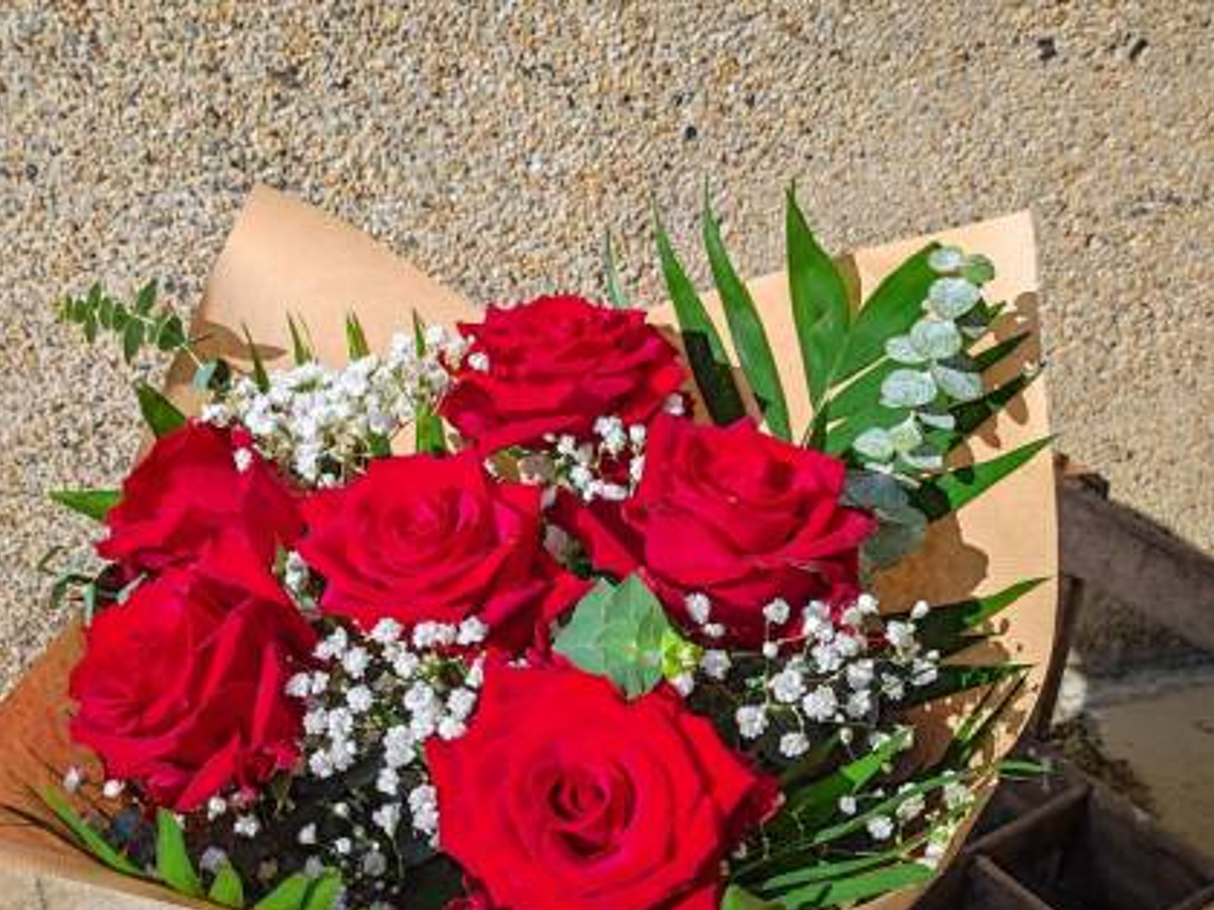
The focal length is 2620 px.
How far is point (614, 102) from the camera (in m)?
1.388
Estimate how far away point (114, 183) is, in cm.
133.2
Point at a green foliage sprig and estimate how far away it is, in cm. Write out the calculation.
Pixel: (128, 319)
Edge pixels: (59, 304), (186, 333)
Span in the image = √((186 − 59)² + (333 − 304)²) = 130 px
Physical span ≈ 5.0 cm
Distance from the camera = focal length × physical span / span in the image = 2620 × 5.0 / 130 = 100.8 cm
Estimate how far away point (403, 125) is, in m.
1.359
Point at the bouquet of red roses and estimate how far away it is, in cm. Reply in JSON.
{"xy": [550, 628], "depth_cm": 85.4}
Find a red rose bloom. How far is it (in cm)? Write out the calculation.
Pixel: (588, 813)
Edge pixels: (437, 793), (758, 821)
Span in the image = √((758 − 437)² + (821 − 793)²) = 322 px
Physical span ≈ 9.7 cm
Distance from the camera = focal length × physical span / span in the image = 2620 × 9.7 / 322 = 78.9 cm
